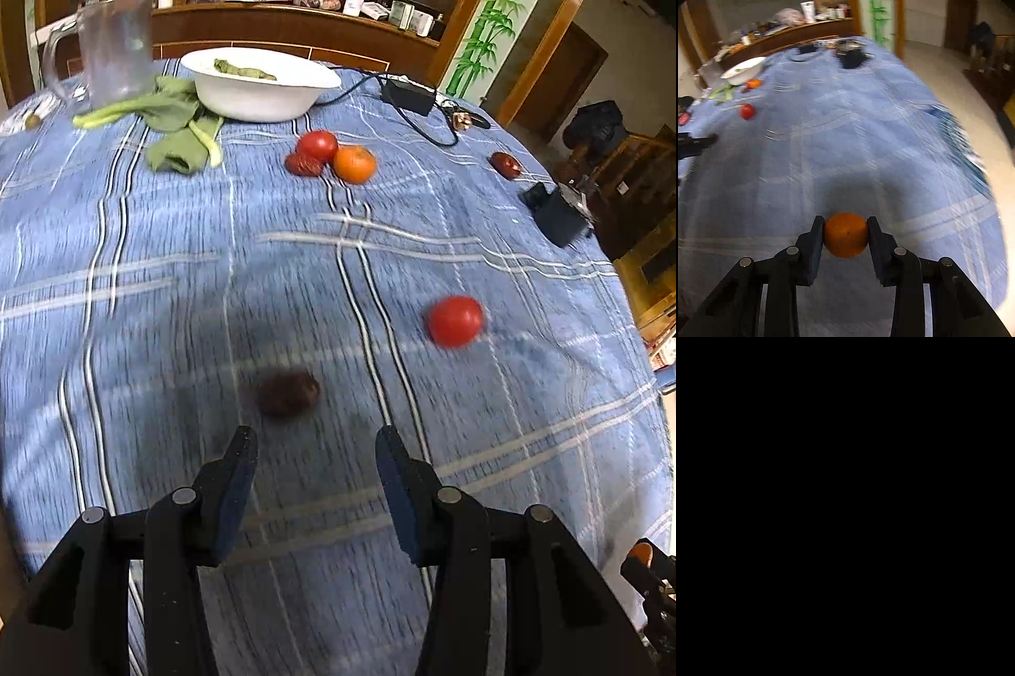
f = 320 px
Prompt: depth from camera for the red tomato at pixel (454,321)
Answer in a sentence.
Response: The distance from the camera to the red tomato at pixel (454,321) comes out to 6.4 inches.

Prompt: The white bowl at pixel (261,89) from the blue checked tablecloth at pixel (152,270), distance? Answer in a sentence.
Response: The direct distance between the white bowl at pixel (261,89) and the blue checked tablecloth at pixel (152,270) works out to 6.8 inches.

Prompt: How far does the dark red fruit at pixel (303,165) lie from the point of view of this shot? Answer in a sentence.
Response: Looking through the camera, the dark red fruit at pixel (303,165) is about 8.3 inches away.

